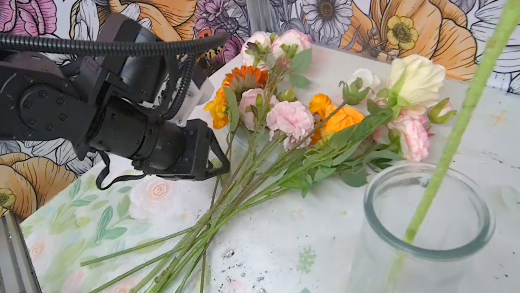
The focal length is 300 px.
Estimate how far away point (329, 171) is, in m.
0.391
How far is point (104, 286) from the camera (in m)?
0.417
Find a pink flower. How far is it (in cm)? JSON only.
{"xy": [289, 118], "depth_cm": 46.6}
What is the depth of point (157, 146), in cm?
34.0
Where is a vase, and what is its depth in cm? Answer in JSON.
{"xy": [402, 279], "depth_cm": 19.0}
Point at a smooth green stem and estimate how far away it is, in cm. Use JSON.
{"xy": [94, 261], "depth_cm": 47.3}
